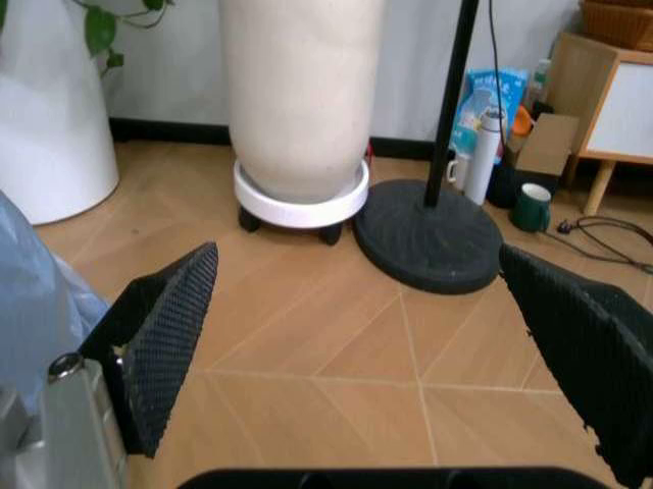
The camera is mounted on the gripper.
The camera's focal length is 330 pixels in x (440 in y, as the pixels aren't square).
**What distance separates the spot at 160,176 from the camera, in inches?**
roughly 43.9 inches

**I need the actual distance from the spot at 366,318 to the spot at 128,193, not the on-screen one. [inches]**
roughly 32.0 inches

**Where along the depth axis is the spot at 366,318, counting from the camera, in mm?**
roughly 744 millimetres

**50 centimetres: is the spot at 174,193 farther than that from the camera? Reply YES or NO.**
YES

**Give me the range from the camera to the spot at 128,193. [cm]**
roughly 102.9 centimetres

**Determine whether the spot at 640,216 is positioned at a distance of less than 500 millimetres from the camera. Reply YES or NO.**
NO

